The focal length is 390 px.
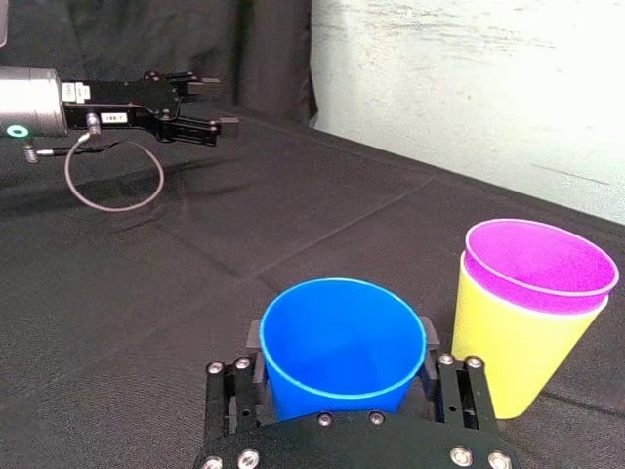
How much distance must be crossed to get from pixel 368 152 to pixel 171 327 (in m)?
0.413

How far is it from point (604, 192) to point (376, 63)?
0.520 meters

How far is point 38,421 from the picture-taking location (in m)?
0.198

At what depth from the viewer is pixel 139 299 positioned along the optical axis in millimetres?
283

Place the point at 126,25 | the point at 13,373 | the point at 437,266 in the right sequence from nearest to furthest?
1. the point at 13,373
2. the point at 437,266
3. the point at 126,25

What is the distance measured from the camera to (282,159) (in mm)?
546

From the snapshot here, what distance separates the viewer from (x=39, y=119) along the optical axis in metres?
0.314

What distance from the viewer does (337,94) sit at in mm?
978

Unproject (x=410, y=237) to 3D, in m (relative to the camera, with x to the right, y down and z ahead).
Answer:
(0.090, -0.003, 0.369)

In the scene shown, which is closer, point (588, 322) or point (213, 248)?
point (588, 322)

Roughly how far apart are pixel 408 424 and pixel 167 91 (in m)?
0.365

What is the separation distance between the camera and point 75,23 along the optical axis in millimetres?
642

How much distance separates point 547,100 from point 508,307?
24.60 inches

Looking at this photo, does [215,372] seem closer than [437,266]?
Yes

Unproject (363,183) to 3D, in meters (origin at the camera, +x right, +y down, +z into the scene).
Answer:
(0.059, -0.072, 0.480)

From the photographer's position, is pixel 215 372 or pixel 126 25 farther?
pixel 126 25

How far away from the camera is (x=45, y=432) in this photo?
0.193 meters

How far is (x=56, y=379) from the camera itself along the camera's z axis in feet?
0.723

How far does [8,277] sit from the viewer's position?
0.300 m

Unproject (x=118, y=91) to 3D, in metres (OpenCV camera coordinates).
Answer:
(-0.180, -0.136, 0.348)

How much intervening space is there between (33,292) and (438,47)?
764 mm

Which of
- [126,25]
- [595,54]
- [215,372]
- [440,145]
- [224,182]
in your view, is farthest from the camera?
[440,145]

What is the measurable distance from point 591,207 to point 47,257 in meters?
0.767
